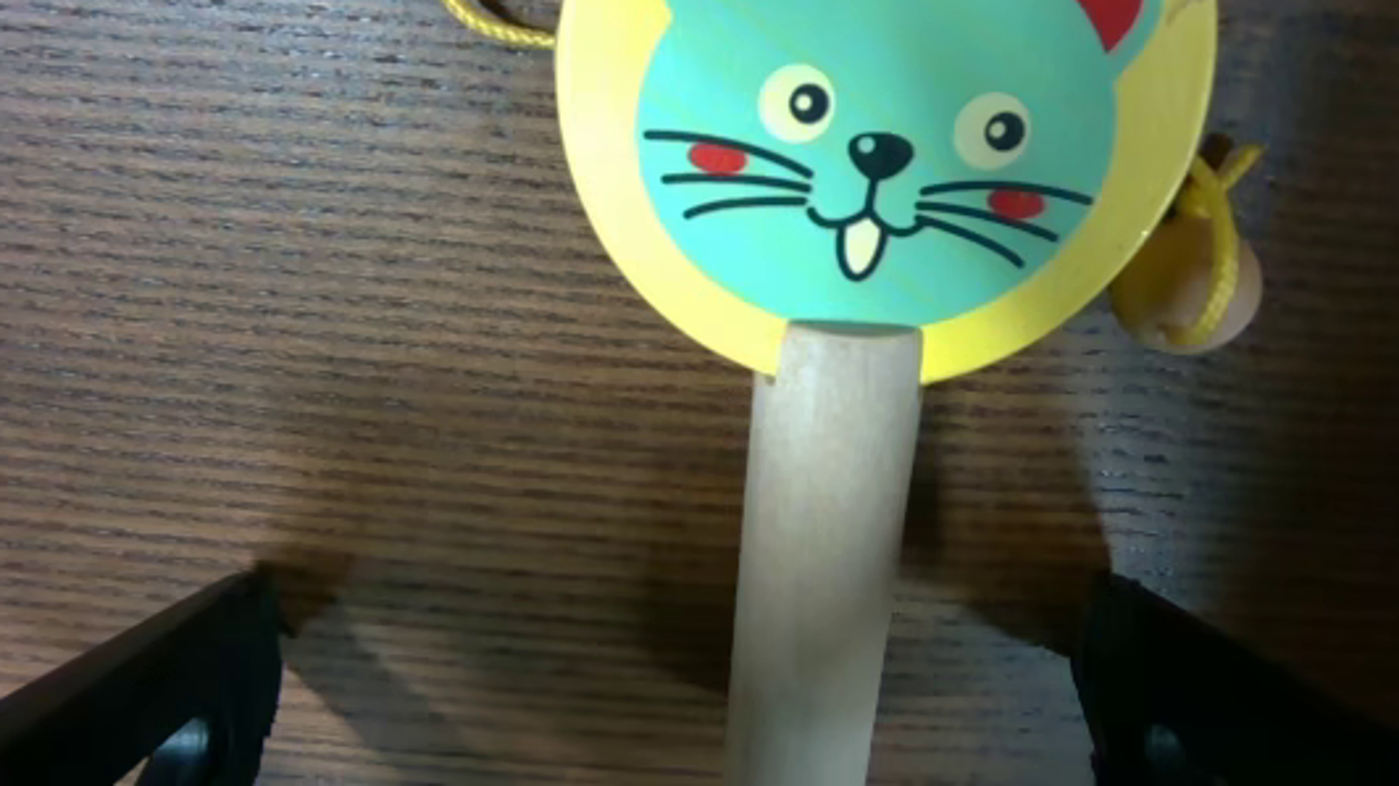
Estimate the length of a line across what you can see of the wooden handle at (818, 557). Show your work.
Actual size: about 1.4 cm
Edge pixels: (743, 550), (894, 565)
Size in pixels = sqrt((894 - 743)^2 + (565 - 550)^2) = 152 px
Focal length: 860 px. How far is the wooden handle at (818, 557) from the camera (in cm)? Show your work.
Distance = focal length * actual size / size in pixels = 860 * 1.4 / 152 = 7.9 cm
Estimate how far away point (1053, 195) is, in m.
0.067
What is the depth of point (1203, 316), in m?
0.068
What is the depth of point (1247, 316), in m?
0.072
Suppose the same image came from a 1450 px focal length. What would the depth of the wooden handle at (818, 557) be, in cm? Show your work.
Distance = focal length * actual size / size in pixels = 1450 * 1.4 / 152 = 13.4 cm
